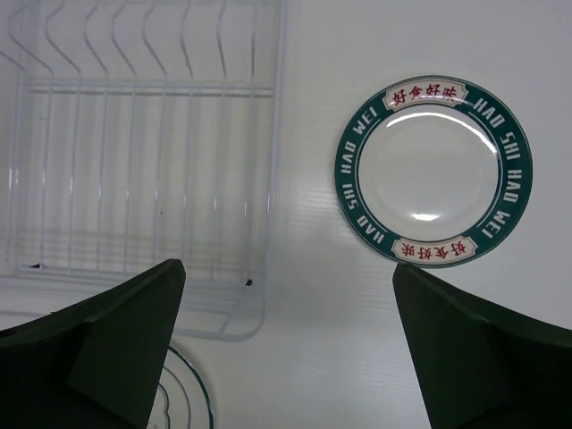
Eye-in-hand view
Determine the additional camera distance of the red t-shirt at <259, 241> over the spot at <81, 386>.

Not in this picture.

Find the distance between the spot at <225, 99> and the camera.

14.2in.

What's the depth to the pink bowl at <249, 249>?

No pink bowl in this image.

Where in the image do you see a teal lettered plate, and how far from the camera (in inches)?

<435, 172>, 13.4in

